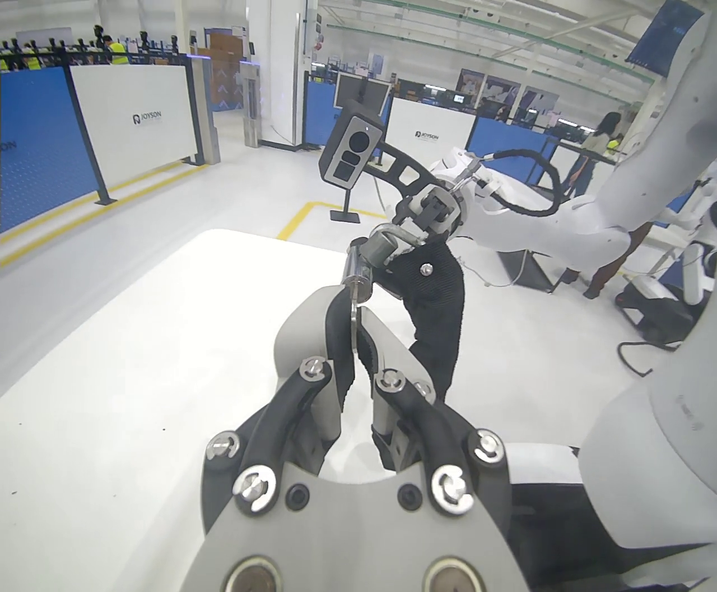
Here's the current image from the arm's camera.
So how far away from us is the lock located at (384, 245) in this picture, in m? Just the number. 0.15
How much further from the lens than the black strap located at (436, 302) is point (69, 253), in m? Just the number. 1.56
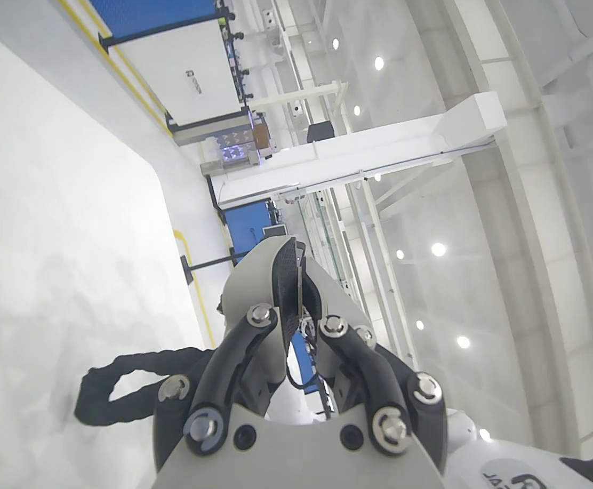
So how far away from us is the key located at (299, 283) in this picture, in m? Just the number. 0.12
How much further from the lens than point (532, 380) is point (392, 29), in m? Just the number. 0.78
